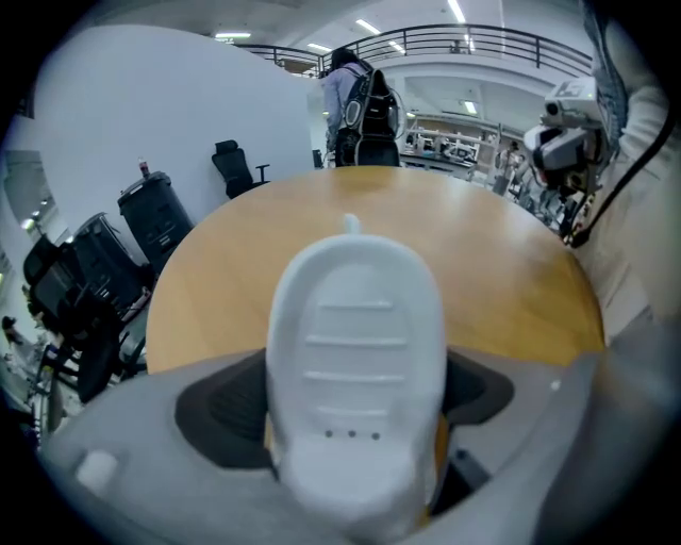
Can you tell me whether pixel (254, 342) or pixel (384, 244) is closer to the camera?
Pixel (384, 244)
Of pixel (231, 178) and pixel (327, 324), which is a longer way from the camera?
Pixel (231, 178)
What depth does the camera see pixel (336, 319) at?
0.081 metres
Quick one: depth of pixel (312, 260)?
0.086 metres
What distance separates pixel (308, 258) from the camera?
0.086 metres
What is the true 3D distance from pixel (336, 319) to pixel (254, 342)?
0.097 metres
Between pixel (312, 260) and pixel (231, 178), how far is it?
2.163 metres
